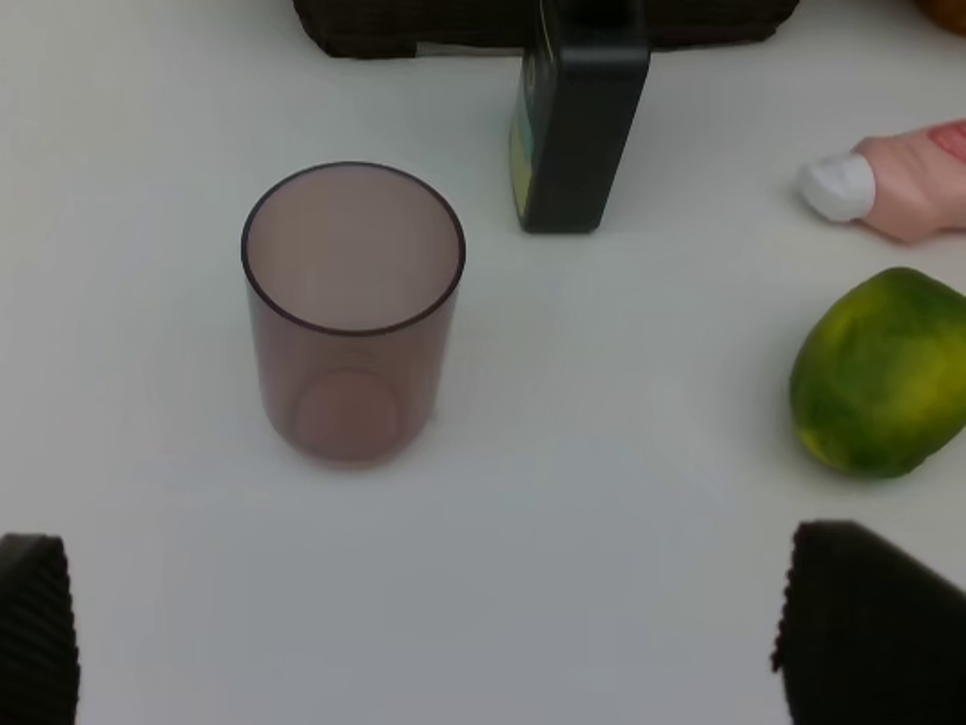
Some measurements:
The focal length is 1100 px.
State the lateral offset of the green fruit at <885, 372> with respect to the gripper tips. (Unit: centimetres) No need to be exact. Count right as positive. 17
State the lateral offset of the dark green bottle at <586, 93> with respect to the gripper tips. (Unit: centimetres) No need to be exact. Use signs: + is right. 7
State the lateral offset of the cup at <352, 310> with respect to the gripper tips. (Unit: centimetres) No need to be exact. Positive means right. -2
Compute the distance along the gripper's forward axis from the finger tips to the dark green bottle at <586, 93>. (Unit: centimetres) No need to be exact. 32
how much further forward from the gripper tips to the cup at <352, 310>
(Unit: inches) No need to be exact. 11
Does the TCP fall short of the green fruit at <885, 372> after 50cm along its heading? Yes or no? no
